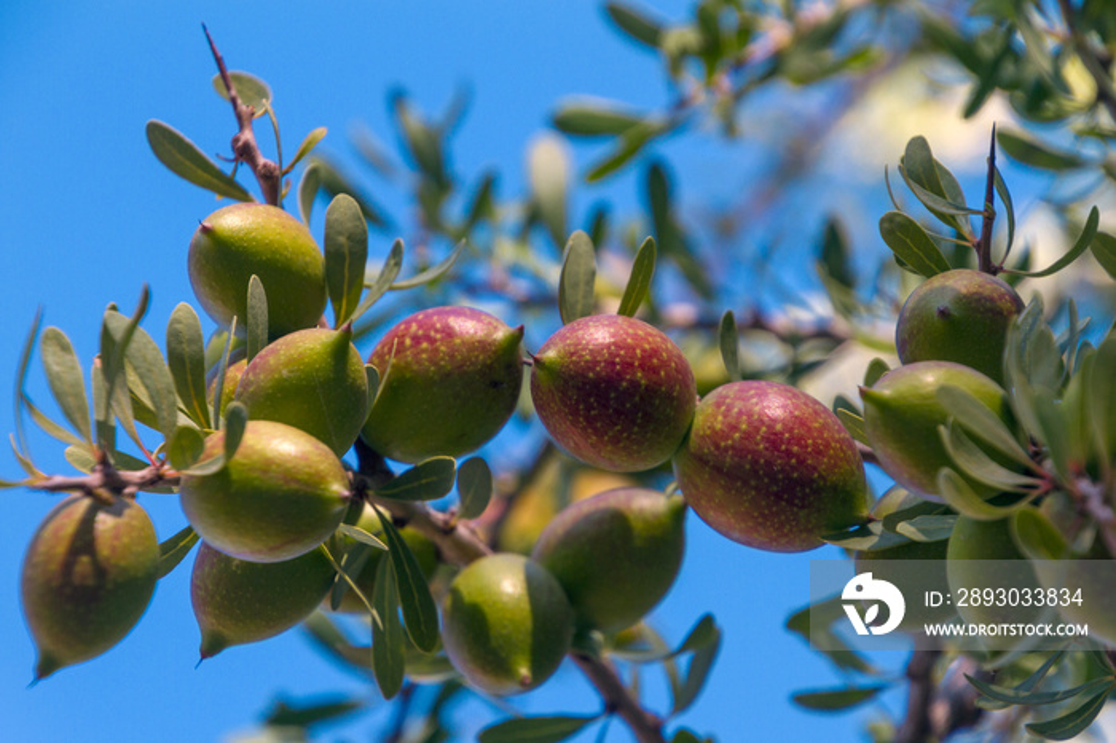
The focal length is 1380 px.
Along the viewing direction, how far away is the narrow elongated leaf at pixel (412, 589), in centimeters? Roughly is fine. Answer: 23 centimeters
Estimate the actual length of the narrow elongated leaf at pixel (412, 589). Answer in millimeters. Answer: 25 millimeters
